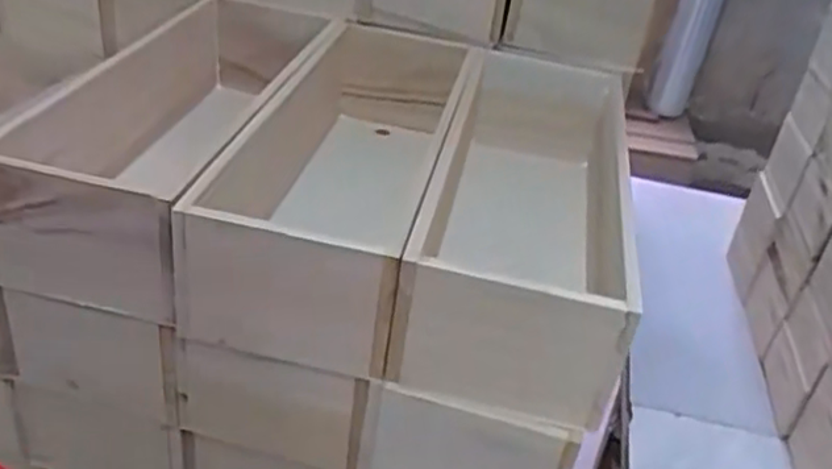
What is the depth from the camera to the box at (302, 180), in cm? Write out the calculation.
Opposite edges: (356, 26), (262, 356)
Physical span across the line of sight: about 25.4 cm
Span in pixels = sqrt((356 - 262)^2 + (356 - 26)^2) = 343 px
Focal length: about 780 px
Depth = focal length * physical span / span in pixels = 780 * 25.4 / 343 = 57.8 cm
